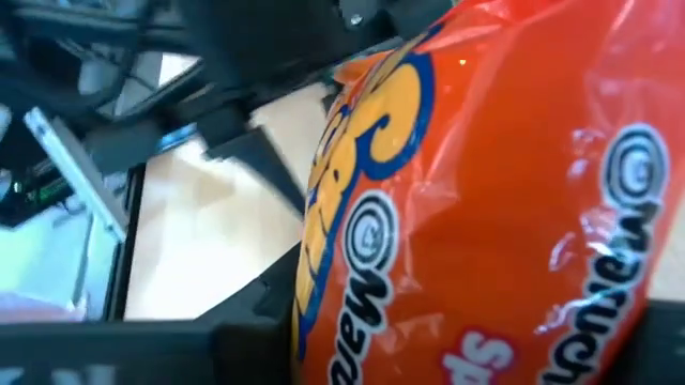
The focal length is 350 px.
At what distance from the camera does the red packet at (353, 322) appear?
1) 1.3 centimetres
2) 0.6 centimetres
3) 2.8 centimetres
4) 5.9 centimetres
4
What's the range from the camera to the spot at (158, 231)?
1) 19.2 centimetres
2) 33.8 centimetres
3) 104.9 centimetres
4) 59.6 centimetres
2
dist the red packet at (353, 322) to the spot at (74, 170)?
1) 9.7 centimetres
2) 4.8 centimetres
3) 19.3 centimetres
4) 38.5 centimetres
4
